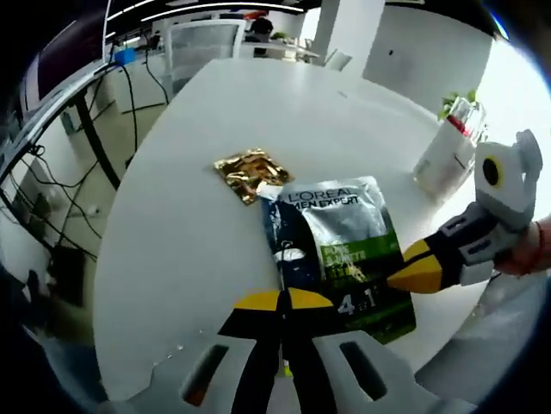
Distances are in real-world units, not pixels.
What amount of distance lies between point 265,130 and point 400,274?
0.764 feet

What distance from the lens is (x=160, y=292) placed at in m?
0.103

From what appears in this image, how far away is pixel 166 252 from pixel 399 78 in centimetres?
344.8

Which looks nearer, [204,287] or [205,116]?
[204,287]

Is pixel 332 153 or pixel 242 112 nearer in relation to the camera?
pixel 332 153

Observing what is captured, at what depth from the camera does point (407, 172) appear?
0.802 ft

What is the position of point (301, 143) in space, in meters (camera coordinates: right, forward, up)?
(0.031, 0.232, 0.084)

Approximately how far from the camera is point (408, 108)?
2.158ft

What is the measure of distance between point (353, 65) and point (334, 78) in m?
2.412

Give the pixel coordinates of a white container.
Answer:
[445, 158]

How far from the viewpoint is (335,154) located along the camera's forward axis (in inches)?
9.04

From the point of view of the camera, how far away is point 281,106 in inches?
11.92

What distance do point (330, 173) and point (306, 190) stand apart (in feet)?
0.172

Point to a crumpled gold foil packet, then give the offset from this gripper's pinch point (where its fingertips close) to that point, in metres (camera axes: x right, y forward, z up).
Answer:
(250,170), offset (-0.027, 0.060, 0.088)

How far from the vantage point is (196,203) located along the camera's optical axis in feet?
0.506

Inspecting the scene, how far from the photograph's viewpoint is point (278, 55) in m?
2.677

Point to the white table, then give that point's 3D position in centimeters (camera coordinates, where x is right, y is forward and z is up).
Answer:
(189,250), at (-6.9, 12.8, -3.4)

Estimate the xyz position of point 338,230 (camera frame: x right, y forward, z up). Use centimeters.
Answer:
(4.8, 14.0, -1.9)

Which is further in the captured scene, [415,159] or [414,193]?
[415,159]

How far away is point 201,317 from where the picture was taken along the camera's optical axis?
0.100 meters
